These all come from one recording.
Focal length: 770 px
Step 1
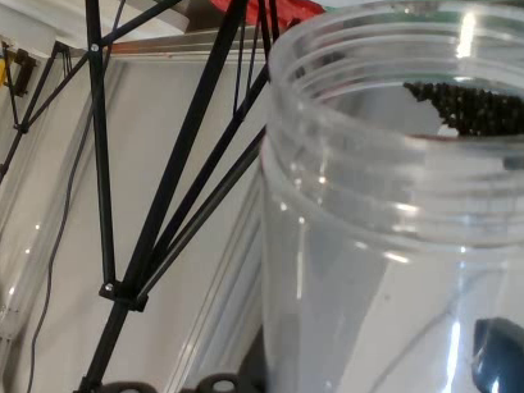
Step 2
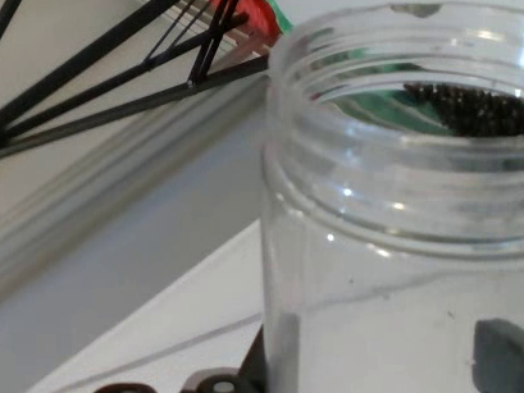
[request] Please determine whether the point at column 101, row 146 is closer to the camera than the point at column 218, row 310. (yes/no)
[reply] No
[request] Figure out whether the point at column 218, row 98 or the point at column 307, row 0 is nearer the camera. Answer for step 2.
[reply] Looks like the point at column 307, row 0.
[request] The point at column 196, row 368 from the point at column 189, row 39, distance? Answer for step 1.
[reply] Somewhere around 0.96 meters.
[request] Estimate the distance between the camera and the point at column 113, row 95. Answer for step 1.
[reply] The depth is 2.76 meters.
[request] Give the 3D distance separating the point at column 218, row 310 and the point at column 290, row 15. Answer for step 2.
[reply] Just about 0.33 meters.
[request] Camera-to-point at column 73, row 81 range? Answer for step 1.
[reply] The depth is 3.50 meters.
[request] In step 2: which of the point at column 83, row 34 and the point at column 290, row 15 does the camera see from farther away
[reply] My answer is the point at column 83, row 34.
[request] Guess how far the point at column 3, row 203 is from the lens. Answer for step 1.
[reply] About 3.99 meters from the camera.
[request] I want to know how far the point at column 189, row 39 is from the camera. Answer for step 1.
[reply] Looks like 1.86 meters.
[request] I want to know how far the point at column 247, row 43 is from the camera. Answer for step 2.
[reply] Around 1.18 meters.
